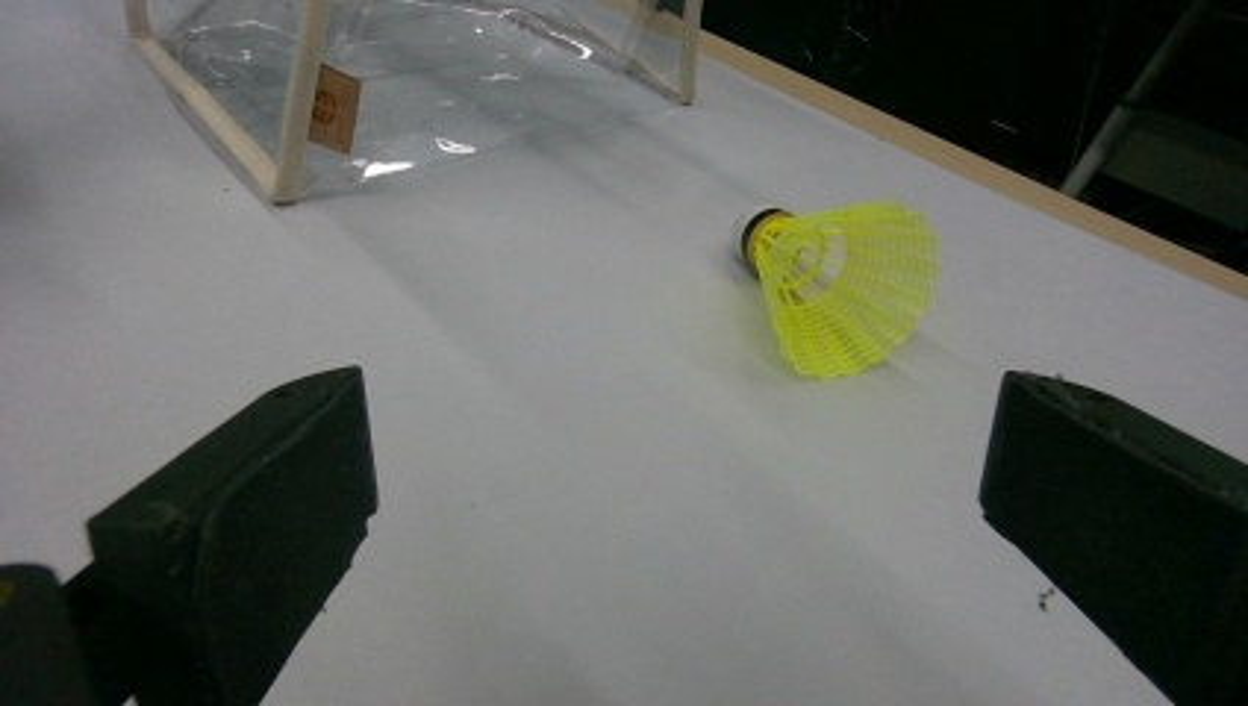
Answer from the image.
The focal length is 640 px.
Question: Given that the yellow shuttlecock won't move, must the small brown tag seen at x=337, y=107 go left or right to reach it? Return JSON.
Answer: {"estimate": "right"}

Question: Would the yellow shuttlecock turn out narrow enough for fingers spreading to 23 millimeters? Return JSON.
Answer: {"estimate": false}

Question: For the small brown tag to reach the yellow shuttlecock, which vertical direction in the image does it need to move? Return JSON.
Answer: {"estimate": "down"}

